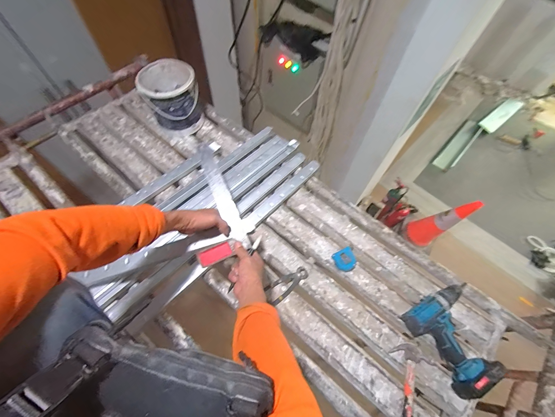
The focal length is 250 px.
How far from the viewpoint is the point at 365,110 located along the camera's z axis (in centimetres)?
156.3

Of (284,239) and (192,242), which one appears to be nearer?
(192,242)

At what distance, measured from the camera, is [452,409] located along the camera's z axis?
58.8 cm

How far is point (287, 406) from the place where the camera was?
0.931 feet

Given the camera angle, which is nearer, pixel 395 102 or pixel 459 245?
pixel 395 102

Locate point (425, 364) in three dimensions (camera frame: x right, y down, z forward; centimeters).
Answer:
(37.5, 39.4, 63.8)

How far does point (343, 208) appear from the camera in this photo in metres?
0.862

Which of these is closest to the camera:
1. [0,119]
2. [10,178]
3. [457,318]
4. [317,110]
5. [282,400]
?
[282,400]

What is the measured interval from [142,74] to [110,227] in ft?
2.400

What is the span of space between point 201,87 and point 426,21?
58.20 inches

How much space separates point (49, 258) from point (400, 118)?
1650 millimetres

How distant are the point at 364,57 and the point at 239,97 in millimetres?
1274

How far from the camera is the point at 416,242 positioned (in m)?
2.497

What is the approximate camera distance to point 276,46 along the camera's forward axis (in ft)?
5.909

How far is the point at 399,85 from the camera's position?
135.1 centimetres

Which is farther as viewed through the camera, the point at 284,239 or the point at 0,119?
the point at 0,119

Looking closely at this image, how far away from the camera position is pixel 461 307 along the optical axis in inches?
27.80

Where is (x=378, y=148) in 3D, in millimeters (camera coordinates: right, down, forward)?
(682, -403, 1711)

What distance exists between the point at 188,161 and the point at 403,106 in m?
1.214

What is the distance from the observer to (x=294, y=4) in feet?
5.334

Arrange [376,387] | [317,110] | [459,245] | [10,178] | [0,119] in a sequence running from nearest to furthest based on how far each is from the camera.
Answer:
[376,387], [10,178], [0,119], [317,110], [459,245]

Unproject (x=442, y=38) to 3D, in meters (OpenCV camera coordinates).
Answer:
(0.719, -0.739, 1.102)

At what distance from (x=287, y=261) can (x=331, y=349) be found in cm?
25.3
